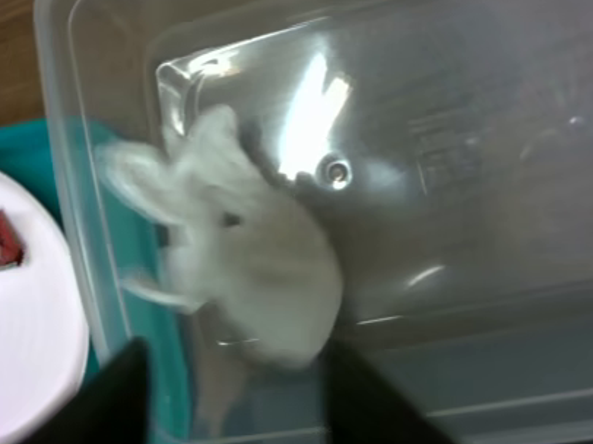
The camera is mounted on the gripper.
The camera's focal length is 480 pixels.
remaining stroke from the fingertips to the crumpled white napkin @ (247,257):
4.8 inches
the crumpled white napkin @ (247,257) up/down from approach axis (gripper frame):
down: 2.1 inches
